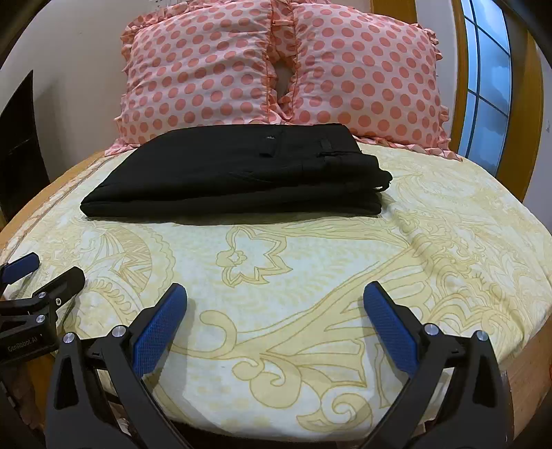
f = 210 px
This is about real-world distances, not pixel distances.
Straight-line distance, the spot at (372, 260) to the spot at (391, 141): 39 cm.
Straight-line distance, the spot at (427, 214) to the spot at (218, 272): 20 cm.
Straight-line distance, the spot at (181, 261) to the spot at (179, 161): 15 cm.
The image puts the spot at (427, 214) at a depth of 18 cm.
Depth comparison of the spot at (391, 141) and the spot at (218, 272): the farther is the spot at (391, 141).
From where the picture was taken, the spot at (179, 161) is about 23 cm away.
The camera is separated from the spot at (196, 92) by 38 cm.
The depth of the spot at (181, 261) is 13 cm.
